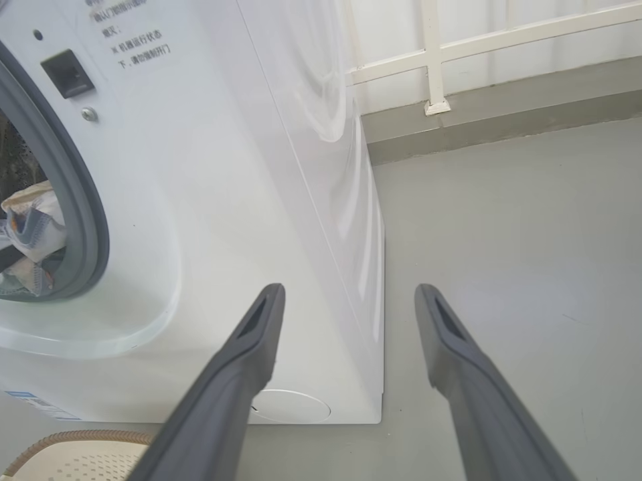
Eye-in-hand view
The z-distance from the camera to the white railing at 432,67 is 0.815 m.
The z-distance from the camera to point 539,371 is 0.395 m.
The z-distance from the camera to the machine at 232,168 is 0.185 m.
The z-distance from the camera to point 565,306 is 0.448 m.
The z-distance from the camera to point 286,358 is 0.312 m.
The z-distance from the camera to point 419,202 is 0.740 m.
From the camera's viewpoint, the closer of point 146,75 and point 579,30 is point 146,75.
From the lens, point 310,346 is about 0.292 m away.
